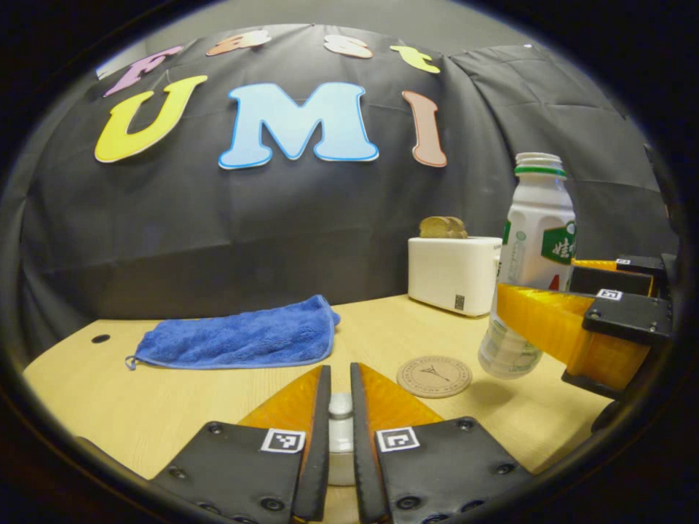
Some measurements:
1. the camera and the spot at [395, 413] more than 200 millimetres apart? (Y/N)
N
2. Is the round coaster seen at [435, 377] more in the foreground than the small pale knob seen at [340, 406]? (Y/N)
N
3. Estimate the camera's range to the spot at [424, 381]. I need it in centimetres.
24.2 centimetres
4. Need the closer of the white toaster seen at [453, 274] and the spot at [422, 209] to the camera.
the white toaster seen at [453, 274]
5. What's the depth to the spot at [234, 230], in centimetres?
48.0 centimetres
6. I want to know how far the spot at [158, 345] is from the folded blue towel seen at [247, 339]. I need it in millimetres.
161 millimetres
